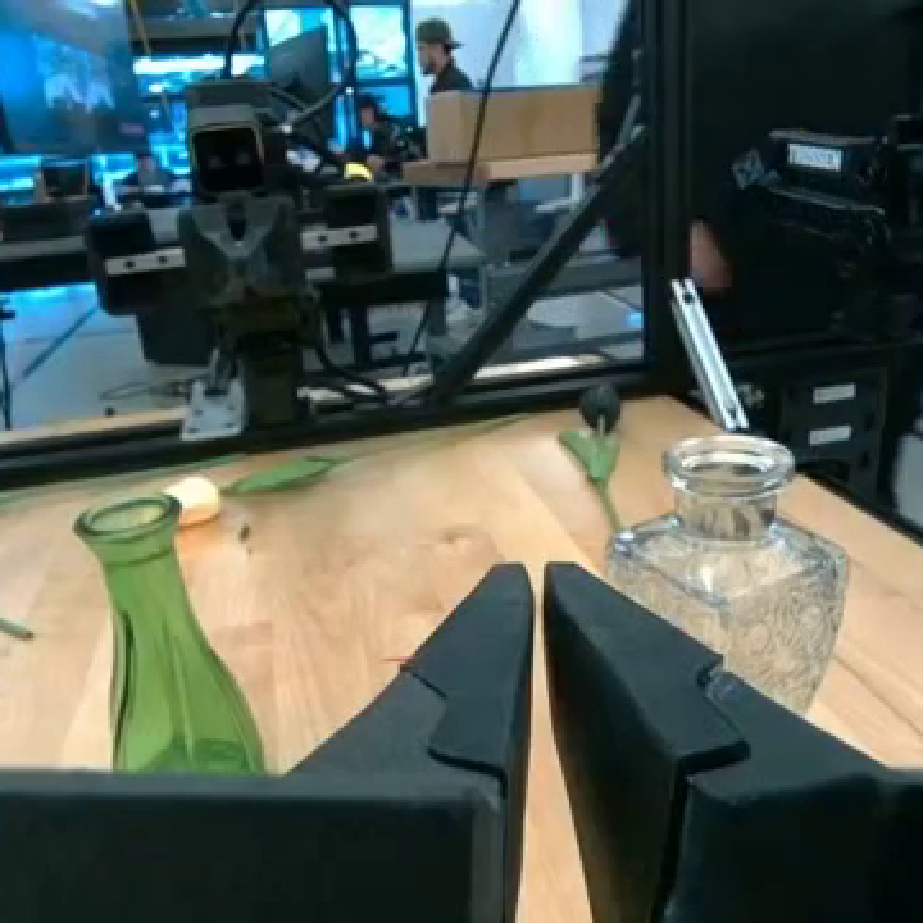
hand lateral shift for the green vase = 11.5 centimeters to the left.
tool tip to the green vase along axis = 15.9 centimeters.
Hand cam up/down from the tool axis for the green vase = Down.
